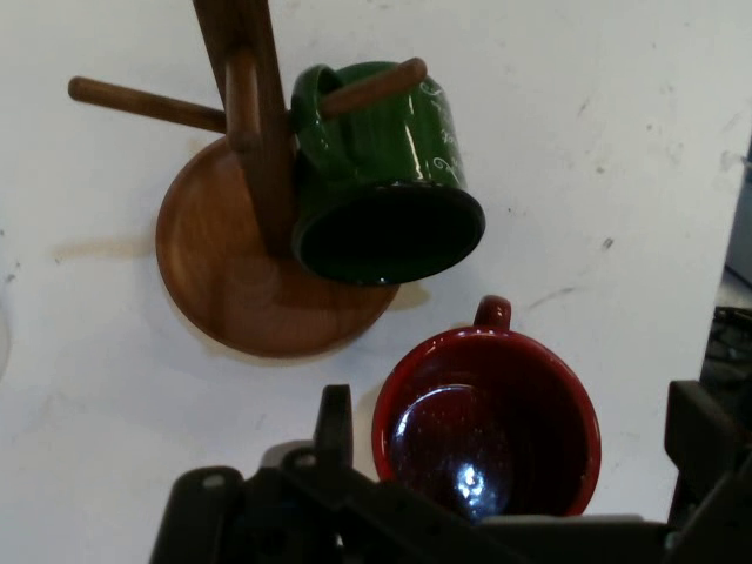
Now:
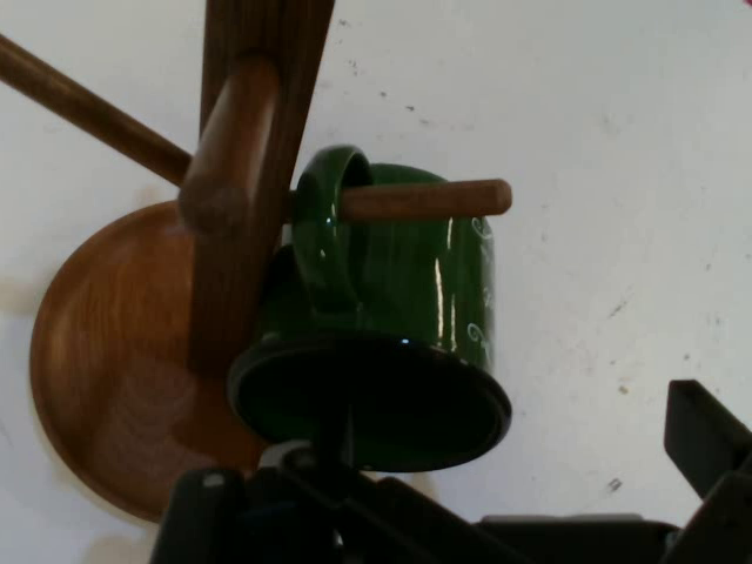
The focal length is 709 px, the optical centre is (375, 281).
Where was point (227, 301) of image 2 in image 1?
[275, 197]
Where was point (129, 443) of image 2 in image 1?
[248, 316]
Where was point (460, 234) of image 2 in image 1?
[417, 98]
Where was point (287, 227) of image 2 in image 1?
[296, 135]
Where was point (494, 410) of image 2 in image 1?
[471, 213]
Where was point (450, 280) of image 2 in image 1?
[417, 133]
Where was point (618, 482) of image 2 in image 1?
[610, 240]
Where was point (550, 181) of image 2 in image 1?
[503, 18]
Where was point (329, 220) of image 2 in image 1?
[318, 122]
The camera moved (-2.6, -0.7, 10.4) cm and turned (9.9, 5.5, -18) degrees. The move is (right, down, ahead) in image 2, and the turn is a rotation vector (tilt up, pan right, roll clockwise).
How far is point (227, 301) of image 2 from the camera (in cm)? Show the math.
Match in image 1: (275, 197)
Lens distortion: small
Without the rotation = (275, 197) rotated by (-9.9, -5.5, 18) degrees = (219, 280)
Disparity in y = 280 - 301 = -21 px
Pixels from centre = 280 - 281 = -1 px
Depth = (focal length × move down - pixels from centre × move ahead) / disparity = (709 × (-0.7) - (-1) × 10.4) / (-21) = (-496.3 - (-10.4)) / (-21) = -485.9 / (-21) = 23.1 cm
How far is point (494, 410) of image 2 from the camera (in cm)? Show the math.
Match in image 1: (471, 213)
Lens distortion: small
Without the rotation = (471, 213) rotated by (-9.9, -5.5, 18) degrees = (400, 356)
Disparity in x = 400 - 494 = -94 px
Pixels from centre = 400 - 375 = 25 px
Depth = (focal length × move right - pixels from centre × move ahead) / disparity = (709 × (-2.6) - 25 × 10.4) / (-94) = (-1843.4 - 260) / (-94) = -2103.4 / (-94) = 22.4 cm
